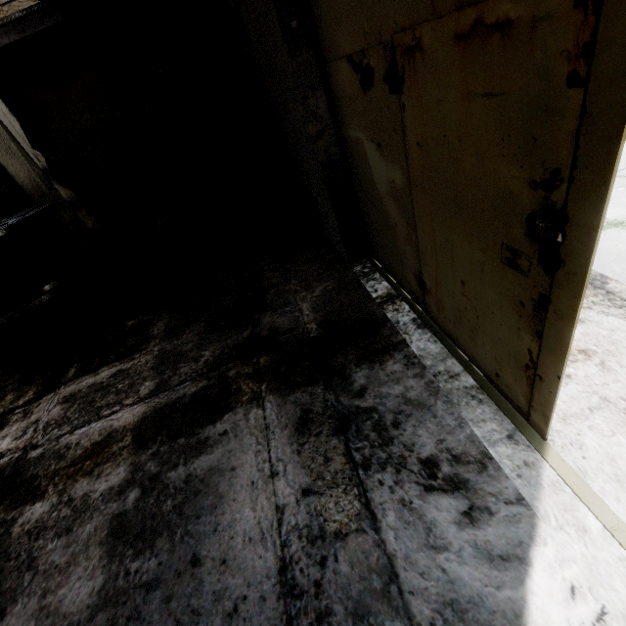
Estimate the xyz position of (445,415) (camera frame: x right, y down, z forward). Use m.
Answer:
(0.93, 0.71, 2.19)

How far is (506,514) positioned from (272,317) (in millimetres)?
2776

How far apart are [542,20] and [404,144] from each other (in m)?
1.13

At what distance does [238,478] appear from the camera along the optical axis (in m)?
2.33

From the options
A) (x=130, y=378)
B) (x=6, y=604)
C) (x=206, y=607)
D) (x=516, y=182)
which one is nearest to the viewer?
(x=516, y=182)

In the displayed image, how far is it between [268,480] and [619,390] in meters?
2.47

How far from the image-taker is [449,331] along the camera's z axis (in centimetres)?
257

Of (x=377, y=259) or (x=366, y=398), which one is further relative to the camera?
(x=377, y=259)

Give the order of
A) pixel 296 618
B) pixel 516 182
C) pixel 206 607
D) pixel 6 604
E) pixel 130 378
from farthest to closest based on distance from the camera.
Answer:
pixel 130 378, pixel 6 604, pixel 206 607, pixel 296 618, pixel 516 182

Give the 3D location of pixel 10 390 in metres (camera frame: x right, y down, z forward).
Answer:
(-4.31, 1.11, 4.45)

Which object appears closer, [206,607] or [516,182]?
[516,182]

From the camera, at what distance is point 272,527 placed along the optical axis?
6.56 feet

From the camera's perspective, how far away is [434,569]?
160 cm

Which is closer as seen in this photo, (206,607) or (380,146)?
(206,607)

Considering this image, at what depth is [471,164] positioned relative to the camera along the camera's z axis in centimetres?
149

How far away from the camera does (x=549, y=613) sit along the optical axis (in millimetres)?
1376

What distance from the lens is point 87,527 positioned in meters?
2.42

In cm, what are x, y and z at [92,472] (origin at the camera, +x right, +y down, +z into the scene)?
(-199, 144, 282)

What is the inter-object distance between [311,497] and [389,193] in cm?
237

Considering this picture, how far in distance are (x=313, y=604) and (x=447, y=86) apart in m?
2.66

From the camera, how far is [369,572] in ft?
5.50

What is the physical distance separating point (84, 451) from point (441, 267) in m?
3.66

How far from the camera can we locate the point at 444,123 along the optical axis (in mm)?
1564
